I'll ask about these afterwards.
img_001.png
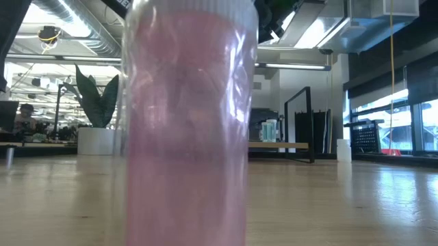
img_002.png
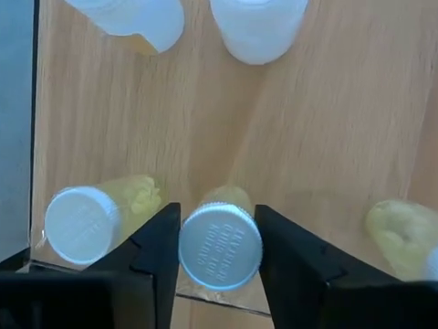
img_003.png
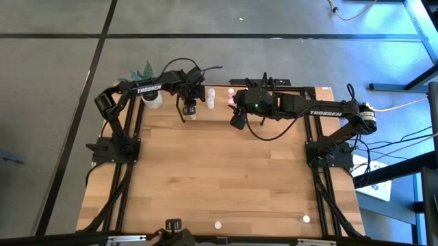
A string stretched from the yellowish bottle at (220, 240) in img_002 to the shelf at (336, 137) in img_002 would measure 3.2 inches.
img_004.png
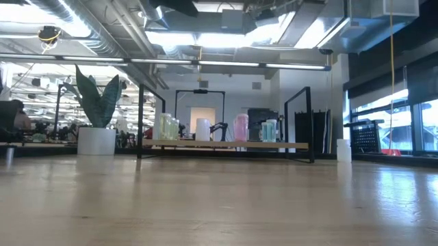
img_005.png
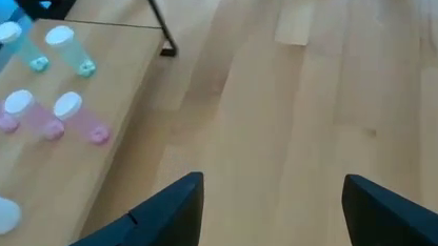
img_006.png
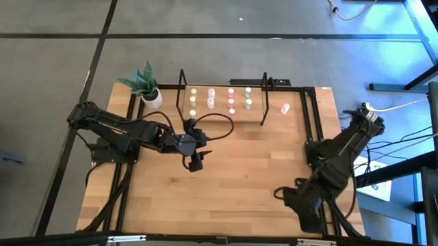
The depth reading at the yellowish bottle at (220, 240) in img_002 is 3.5 inches.
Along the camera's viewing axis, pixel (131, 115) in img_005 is 15.7 inches out.
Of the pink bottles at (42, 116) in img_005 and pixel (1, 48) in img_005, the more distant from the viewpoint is pixel (1, 48) in img_005.
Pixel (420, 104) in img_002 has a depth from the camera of 5.4 inches.
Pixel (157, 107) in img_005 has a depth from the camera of 17.4 inches.
